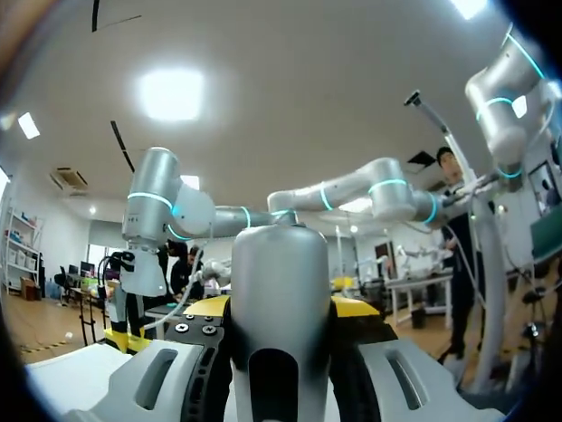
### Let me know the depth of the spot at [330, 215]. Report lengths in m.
It's about 4.740 m away.

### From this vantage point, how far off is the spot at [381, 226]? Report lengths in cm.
That's 514.6 cm.

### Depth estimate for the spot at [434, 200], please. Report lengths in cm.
53.8 cm from the camera.

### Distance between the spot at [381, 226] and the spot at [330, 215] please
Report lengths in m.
The distance is about 1.806 m.

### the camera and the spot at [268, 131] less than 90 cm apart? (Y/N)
N

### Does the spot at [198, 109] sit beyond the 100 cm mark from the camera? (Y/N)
Y

